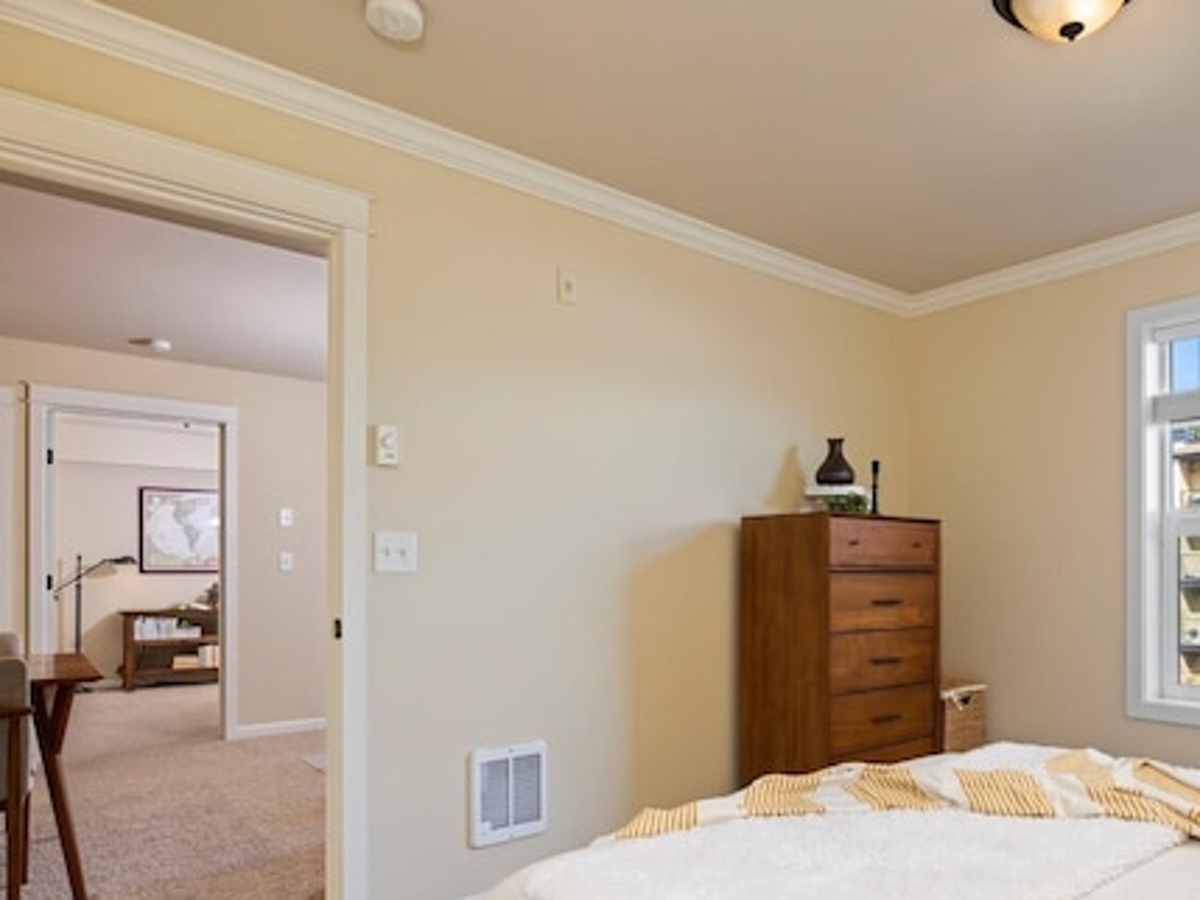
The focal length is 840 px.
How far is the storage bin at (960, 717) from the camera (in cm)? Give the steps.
Edge pixels: (963, 683), (963, 751)
Physical size ≈ 28.3 cm
Size in pixels = 751 − 683 = 68 px
Distance from the camera = focal length × physical size / size in pixels = 840 × 28.3 / 68 = 349.6 cm
